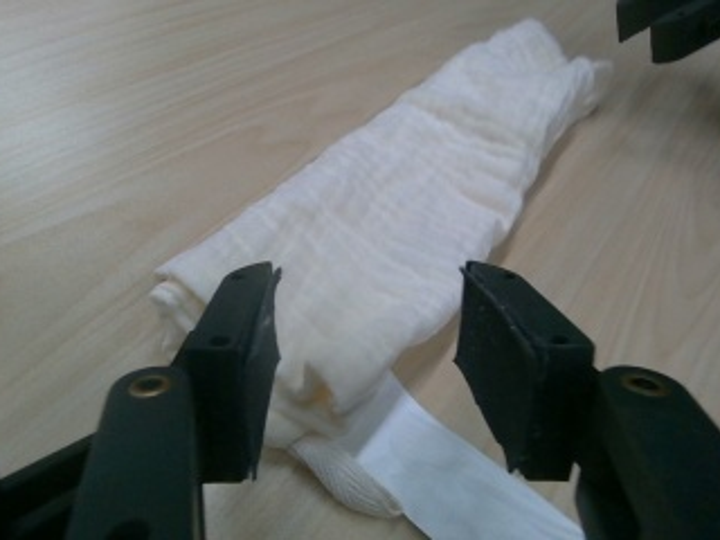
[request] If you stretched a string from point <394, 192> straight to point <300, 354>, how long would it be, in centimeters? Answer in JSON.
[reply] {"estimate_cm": 8.3}
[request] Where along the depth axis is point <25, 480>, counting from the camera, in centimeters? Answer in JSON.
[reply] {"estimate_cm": 5.6}
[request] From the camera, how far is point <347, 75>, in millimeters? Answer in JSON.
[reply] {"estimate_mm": 267}
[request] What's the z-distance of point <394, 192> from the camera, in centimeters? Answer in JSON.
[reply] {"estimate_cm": 19.4}
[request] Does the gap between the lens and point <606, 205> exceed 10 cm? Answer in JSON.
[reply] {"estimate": true}
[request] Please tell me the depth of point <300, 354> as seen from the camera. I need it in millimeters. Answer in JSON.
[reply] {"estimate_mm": 139}
